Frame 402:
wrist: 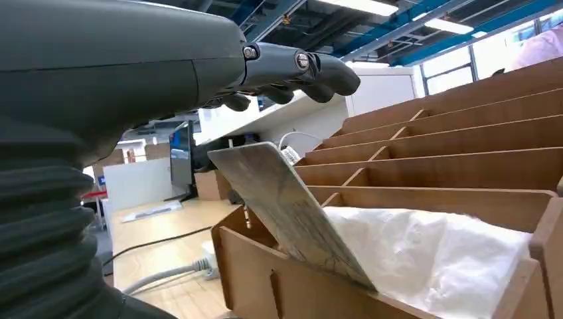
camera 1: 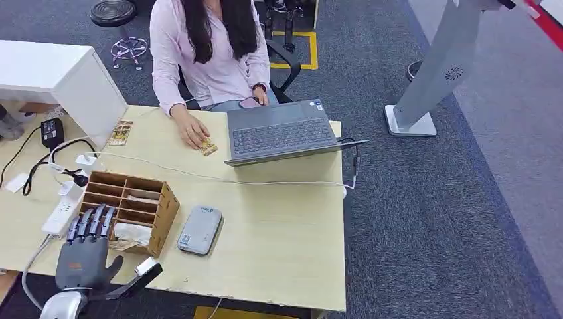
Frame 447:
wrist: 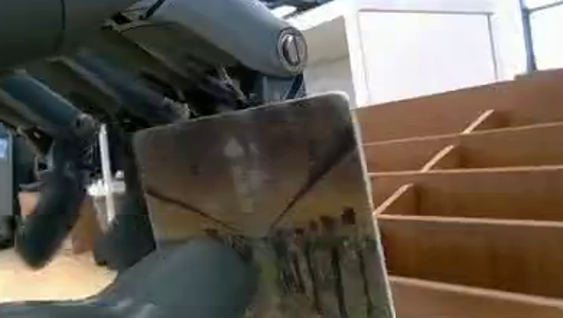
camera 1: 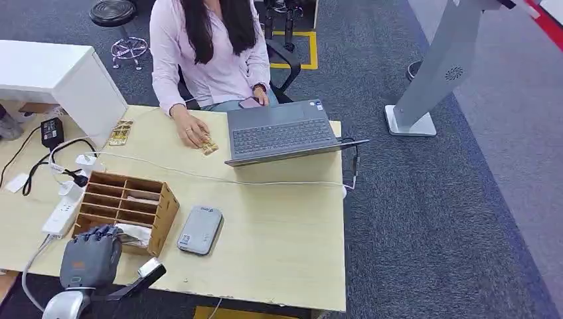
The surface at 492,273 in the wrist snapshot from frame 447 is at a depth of 0.152 m.
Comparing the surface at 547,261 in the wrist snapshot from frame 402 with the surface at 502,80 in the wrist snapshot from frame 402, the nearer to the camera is the surface at 547,261 in the wrist snapshot from frame 402.
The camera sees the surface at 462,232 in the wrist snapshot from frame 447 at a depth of 0.158 m.
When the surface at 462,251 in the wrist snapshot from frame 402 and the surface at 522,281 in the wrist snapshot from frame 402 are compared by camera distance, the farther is the surface at 462,251 in the wrist snapshot from frame 402.
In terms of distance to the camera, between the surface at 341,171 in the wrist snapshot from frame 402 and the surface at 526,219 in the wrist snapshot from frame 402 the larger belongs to the surface at 341,171 in the wrist snapshot from frame 402.
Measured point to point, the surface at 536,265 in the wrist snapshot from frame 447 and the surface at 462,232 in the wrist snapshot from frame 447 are 0.020 m apart.
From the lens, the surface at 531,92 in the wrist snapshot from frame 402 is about 0.160 m away.
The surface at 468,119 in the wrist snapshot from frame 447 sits 0.242 m from the camera.
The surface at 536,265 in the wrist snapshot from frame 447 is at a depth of 0.144 m.
